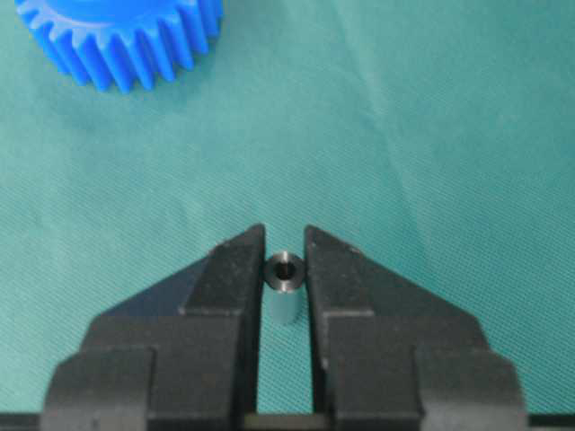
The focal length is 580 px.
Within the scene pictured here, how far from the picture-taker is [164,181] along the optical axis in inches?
8.71

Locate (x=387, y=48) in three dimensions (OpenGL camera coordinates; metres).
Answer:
(0.043, 0.073, -0.241)

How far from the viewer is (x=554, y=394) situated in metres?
0.187

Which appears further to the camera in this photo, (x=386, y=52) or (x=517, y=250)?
(x=386, y=52)

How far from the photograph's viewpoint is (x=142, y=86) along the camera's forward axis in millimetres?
237

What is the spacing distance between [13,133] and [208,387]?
7.41 inches

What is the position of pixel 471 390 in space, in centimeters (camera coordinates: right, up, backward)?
(2.5, -2.2, -7.8)

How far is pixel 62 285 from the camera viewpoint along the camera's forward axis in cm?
20.7

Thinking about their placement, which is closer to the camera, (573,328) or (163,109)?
(573,328)

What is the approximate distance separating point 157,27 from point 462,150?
12.2 cm

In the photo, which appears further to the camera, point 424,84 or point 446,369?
point 424,84

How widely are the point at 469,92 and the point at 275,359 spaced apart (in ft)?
0.425

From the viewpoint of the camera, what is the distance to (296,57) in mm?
240

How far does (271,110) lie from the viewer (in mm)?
231

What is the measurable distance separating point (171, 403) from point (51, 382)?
17 millimetres

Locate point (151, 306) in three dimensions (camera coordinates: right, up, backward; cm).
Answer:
(-2.2, -1.4, -9.9)

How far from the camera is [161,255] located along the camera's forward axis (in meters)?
0.211

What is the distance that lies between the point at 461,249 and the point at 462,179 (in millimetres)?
28

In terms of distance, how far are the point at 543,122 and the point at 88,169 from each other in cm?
17.6

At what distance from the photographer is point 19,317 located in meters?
0.202

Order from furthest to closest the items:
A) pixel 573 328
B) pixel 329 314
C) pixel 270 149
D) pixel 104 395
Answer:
1. pixel 270 149
2. pixel 573 328
3. pixel 329 314
4. pixel 104 395

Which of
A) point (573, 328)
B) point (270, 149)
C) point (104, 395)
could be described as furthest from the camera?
point (270, 149)

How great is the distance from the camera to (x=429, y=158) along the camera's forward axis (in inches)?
8.71
